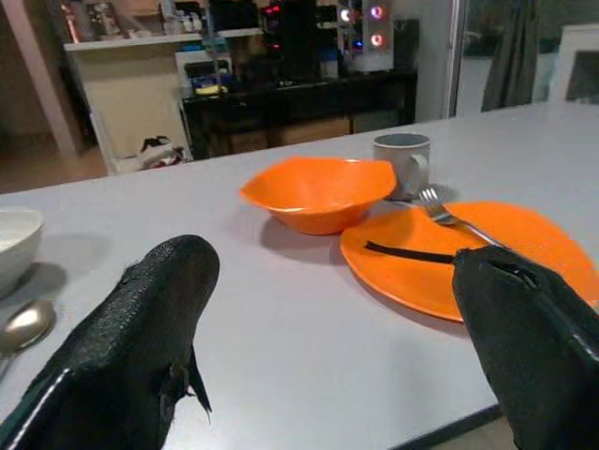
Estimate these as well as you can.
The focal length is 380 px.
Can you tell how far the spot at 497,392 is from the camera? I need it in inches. That's 3.1 in.
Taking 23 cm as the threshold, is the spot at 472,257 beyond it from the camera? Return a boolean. False
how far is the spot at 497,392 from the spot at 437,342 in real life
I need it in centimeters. Just about 21.1 cm.
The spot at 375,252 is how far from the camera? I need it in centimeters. The camera is 38.5 cm from the spot at 375,252.
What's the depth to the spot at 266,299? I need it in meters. The depth is 0.341 m.
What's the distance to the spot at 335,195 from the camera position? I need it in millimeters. 504 mm or so.
